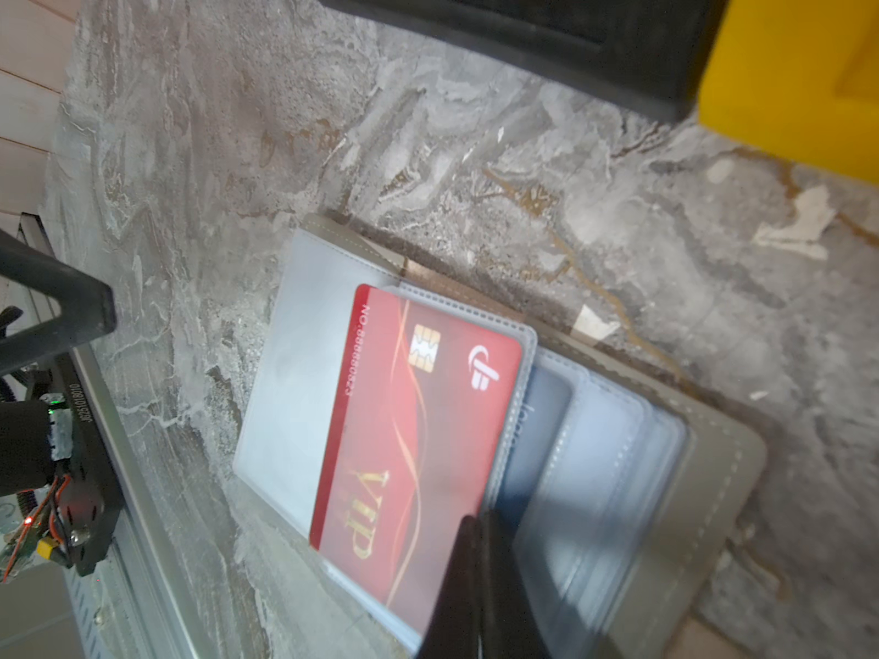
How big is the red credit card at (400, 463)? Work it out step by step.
True size: about 8.4 cm
Opposite edges: (366, 591), (442, 311)
Size in pixels = sqrt((442 - 366)^2 + (591 - 311)^2) = 290 px
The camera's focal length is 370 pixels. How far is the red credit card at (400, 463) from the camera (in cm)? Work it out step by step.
Distance = focal length * true size / size in pixels = 370 * 8.4 / 290 = 10.7 cm
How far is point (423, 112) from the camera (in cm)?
12.5
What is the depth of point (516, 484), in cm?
9.3
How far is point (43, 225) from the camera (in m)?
0.38
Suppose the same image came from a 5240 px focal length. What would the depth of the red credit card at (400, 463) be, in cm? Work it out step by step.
Distance = focal length * true size / size in pixels = 5240 * 8.4 / 290 = 151.8 cm
